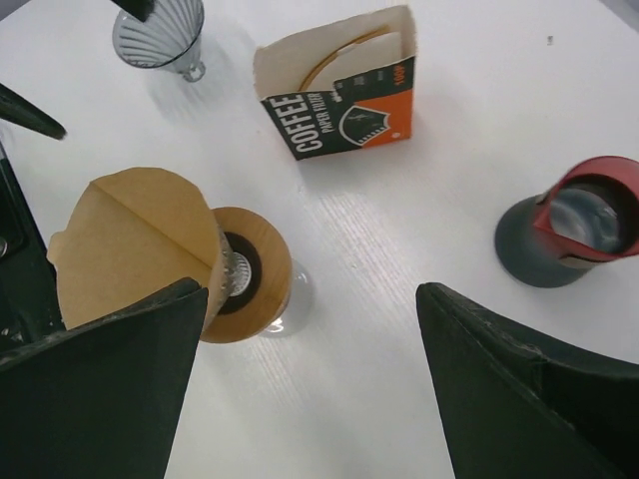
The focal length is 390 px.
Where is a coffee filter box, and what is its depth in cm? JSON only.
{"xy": [333, 84], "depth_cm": 32.1}
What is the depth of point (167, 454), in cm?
11.3
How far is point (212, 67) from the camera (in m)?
0.503
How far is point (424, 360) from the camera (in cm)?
38.2
